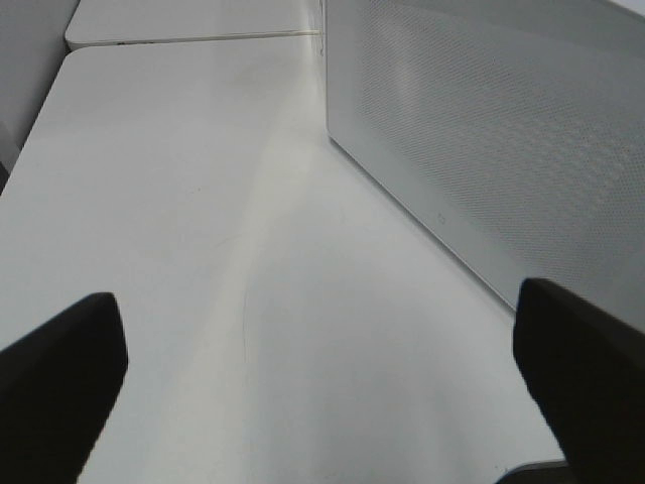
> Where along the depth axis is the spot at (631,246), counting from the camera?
10.9 inches
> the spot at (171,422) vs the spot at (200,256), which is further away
the spot at (200,256)
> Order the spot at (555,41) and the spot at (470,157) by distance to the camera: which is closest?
the spot at (555,41)
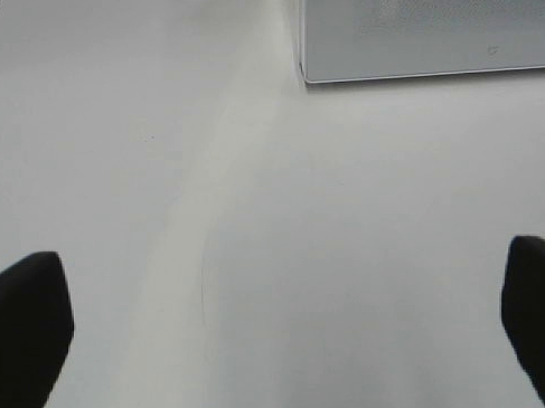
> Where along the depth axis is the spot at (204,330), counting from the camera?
15.2 inches
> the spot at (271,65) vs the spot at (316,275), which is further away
the spot at (271,65)
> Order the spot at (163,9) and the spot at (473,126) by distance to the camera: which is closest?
the spot at (473,126)
